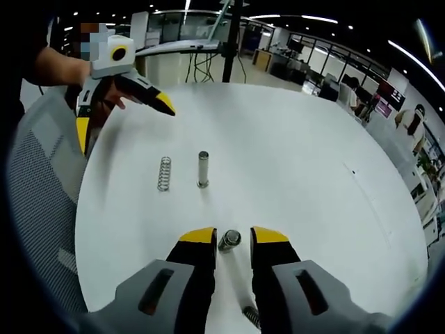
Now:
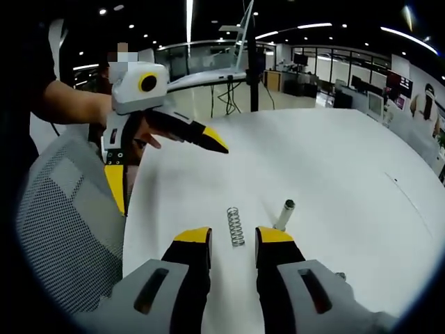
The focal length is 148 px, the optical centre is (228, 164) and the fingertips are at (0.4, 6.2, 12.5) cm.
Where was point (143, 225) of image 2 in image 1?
[99, 175]
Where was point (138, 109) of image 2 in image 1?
[109, 74]
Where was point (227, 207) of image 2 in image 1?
[162, 156]
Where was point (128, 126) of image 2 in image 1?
[98, 89]
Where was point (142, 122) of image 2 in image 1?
[111, 86]
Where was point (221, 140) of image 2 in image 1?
[171, 105]
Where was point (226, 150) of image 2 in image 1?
[173, 113]
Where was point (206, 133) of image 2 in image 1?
[159, 98]
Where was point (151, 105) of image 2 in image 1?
[119, 71]
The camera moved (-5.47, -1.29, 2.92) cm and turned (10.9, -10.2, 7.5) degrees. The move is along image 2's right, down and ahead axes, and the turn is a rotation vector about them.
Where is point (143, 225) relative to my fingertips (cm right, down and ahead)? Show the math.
In image 1: (99, 175)
Lens distortion: too large to triangulate
Estimated depth ~ 17.9 cm
Right of the camera ~ -12.6 cm
Down from the camera ~ 8.9 cm
Offset = (right, down, depth) - fingertips = (-12.6, 8.9, 17.9) - (0.4, 6.2, 12.5) = (-13.0, 2.7, 5.4) cm
Would closing now pinch that exact spot? no
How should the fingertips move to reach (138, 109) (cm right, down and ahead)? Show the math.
In image 1: (109, 74)
Lens distortion: too large to triangulate
Estimated depth ~ 15.8 cm
Right of the camera ~ -11.8 cm
Down from the camera ~ -7.3 cm
Offset = (right, down, depth) - fingertips = (-11.8, -7.3, 15.8) - (0.4, 6.2, 12.5) = (-12.2, -13.5, 3.3) cm
Would closing now pinch that exact spot? no
